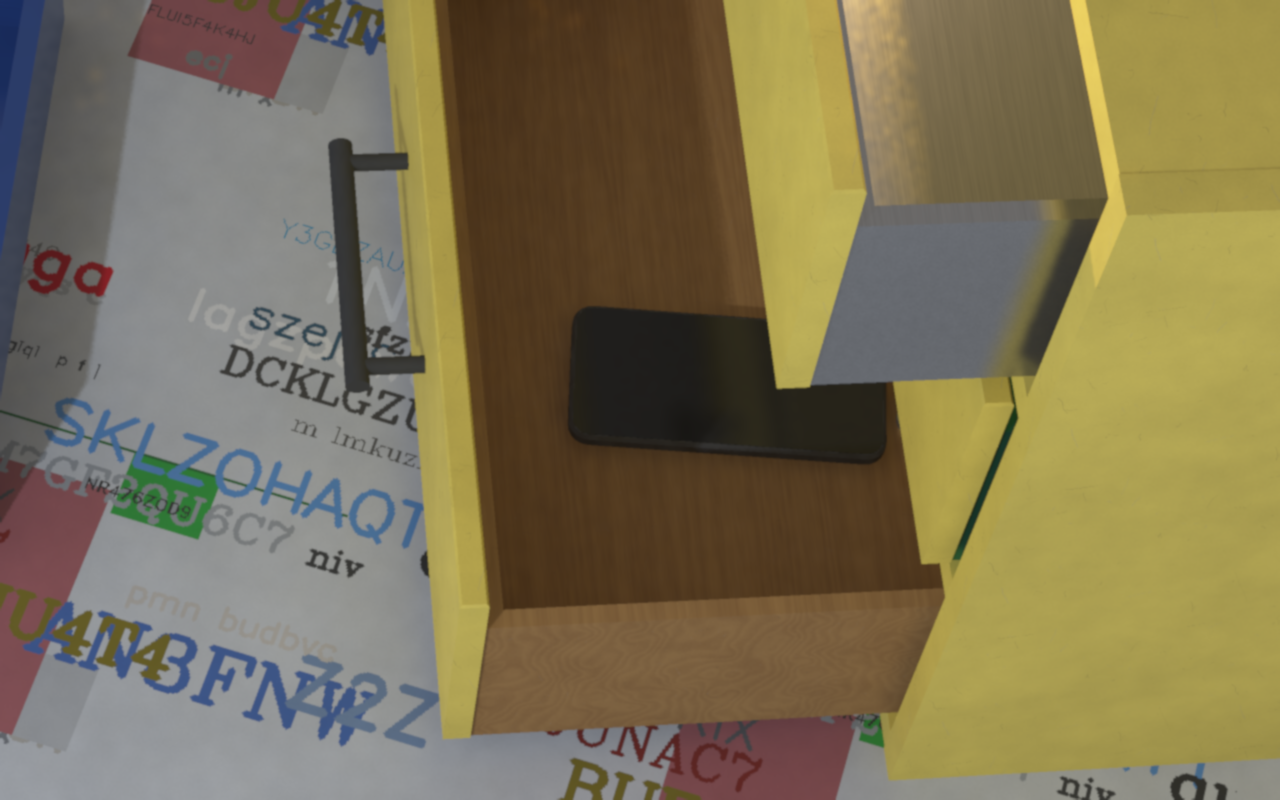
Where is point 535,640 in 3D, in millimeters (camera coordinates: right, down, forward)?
(-43, 99, 1439)

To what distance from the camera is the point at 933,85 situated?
1.334 meters

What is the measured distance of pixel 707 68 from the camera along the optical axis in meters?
1.698

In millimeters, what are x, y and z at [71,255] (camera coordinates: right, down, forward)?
(-266, -68, 1633)

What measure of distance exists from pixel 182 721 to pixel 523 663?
168 millimetres

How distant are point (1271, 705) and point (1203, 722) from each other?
0.031 m

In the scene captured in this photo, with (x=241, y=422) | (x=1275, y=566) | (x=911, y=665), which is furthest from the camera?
(x=241, y=422)

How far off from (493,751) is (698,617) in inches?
5.78

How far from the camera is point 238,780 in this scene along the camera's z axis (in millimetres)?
1515

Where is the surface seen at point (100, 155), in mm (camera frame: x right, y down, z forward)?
(-257, -116, 1661)

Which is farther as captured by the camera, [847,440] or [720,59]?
[720,59]

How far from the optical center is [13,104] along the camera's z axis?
1.582 m

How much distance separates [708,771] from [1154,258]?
0.456 meters

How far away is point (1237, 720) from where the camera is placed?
1.526 metres

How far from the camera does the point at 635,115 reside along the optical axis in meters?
1.681

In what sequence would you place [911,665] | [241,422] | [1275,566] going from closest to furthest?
[1275,566] → [911,665] → [241,422]

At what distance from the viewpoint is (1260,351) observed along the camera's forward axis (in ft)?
4.023

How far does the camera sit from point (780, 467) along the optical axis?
62.81 inches

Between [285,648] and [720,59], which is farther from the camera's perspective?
[720,59]

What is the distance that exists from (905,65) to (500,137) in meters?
0.370

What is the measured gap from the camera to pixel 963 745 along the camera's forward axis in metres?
1.519

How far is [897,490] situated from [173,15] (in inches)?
16.85
